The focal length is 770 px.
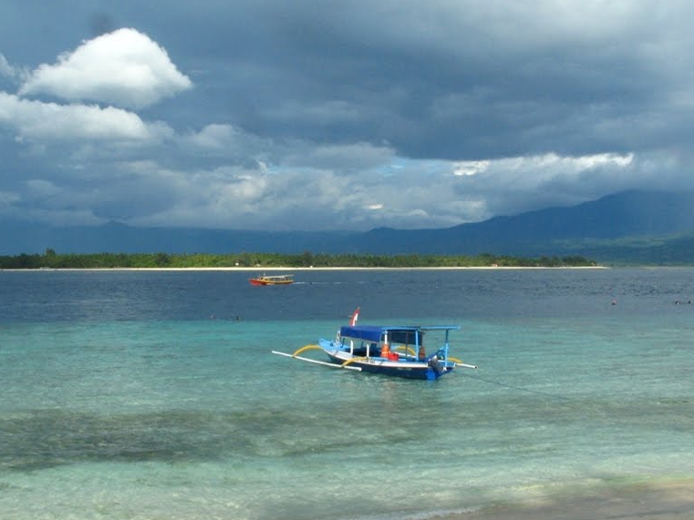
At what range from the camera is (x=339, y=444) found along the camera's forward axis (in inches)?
1043

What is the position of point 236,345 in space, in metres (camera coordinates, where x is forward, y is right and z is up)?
(58.70, -8.42, -6.57)

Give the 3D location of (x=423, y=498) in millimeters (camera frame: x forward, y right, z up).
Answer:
(19876, 1997, -6236)

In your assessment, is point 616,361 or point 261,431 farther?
point 616,361

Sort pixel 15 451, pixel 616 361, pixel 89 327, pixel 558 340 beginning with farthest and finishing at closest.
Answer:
pixel 89 327
pixel 558 340
pixel 616 361
pixel 15 451

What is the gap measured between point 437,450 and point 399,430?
3.70 m

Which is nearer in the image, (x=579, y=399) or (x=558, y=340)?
(x=579, y=399)

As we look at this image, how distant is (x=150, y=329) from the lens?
2825 inches

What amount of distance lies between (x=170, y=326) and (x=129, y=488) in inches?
2150

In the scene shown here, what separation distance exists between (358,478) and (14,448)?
40.6ft

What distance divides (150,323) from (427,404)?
48.6m

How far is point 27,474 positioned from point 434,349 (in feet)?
132

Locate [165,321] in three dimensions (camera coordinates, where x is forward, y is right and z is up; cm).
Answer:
(7957, -1873, -645)

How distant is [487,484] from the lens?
21225mm

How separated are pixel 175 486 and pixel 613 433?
52.8 feet

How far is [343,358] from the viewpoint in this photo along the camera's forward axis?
46.3 meters

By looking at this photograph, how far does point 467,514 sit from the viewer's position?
18303mm

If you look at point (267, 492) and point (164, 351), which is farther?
point (164, 351)

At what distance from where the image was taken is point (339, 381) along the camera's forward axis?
41954mm

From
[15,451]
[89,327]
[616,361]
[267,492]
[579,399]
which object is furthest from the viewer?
[89,327]

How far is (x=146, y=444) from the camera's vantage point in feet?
87.4

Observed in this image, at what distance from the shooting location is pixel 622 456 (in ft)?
80.0

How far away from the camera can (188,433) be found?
2848 cm
